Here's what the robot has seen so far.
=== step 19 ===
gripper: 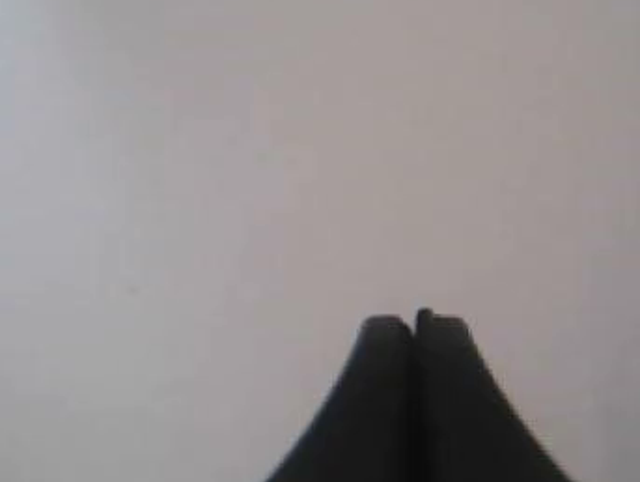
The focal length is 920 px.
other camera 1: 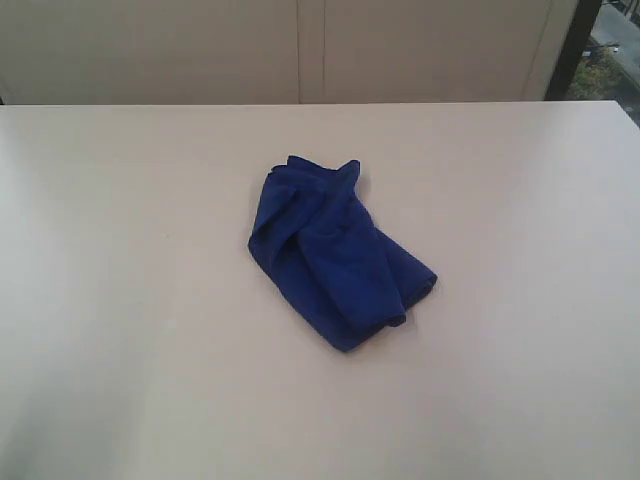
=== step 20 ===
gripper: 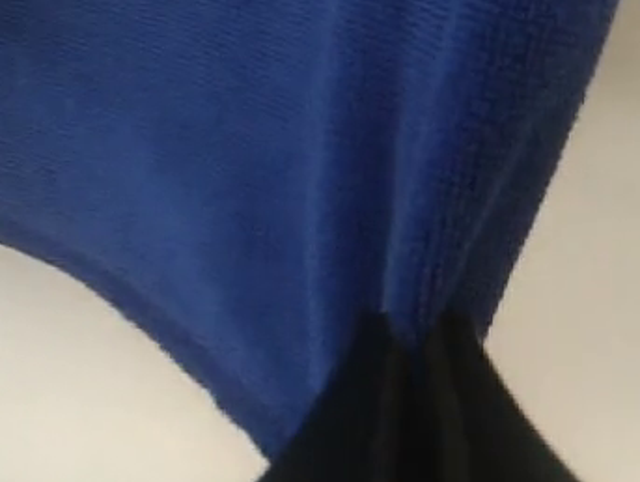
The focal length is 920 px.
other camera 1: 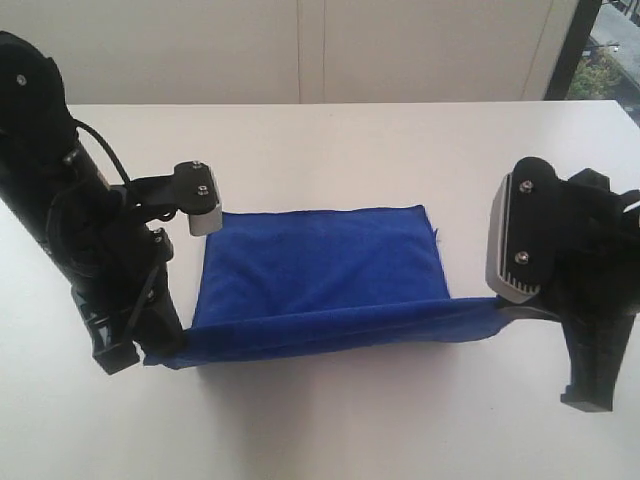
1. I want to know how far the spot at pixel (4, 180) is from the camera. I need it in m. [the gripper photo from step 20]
0.211 metres, roughly.
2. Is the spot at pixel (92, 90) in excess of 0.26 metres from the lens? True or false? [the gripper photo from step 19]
True
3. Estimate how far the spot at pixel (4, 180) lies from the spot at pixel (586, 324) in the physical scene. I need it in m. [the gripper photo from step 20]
approx 0.144 metres
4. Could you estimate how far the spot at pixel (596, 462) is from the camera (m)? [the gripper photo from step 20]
Approximately 0.241 metres.
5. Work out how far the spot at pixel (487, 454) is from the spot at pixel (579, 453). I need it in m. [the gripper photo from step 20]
About 0.168 metres, straight-line.
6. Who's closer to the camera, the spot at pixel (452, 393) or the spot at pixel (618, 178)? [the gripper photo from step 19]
The spot at pixel (452, 393) is closest.
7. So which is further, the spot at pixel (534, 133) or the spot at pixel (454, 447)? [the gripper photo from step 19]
The farther one is the spot at pixel (534, 133).
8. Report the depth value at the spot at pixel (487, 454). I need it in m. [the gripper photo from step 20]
The spot at pixel (487, 454) sits about 0.084 metres away.
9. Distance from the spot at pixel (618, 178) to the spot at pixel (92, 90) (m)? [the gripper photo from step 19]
I'd say 0.199 metres.
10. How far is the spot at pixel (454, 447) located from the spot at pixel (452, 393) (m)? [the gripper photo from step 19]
Roughly 0.010 metres.
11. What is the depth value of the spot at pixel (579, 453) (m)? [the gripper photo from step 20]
Roughly 0.240 metres from the viewpoint.
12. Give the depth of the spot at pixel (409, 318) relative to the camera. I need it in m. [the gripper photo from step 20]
About 0.113 metres.
